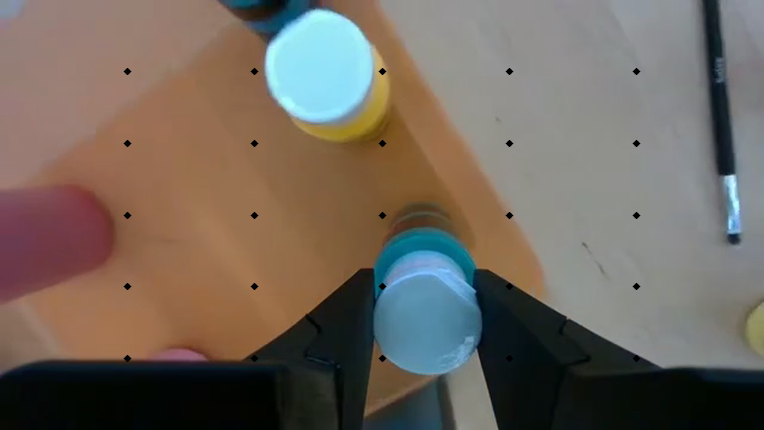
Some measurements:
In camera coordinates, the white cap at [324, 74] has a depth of four inches.
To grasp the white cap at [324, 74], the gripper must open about one inch.
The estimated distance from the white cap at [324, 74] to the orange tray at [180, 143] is six inches.
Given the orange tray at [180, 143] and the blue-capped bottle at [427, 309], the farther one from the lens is the orange tray.
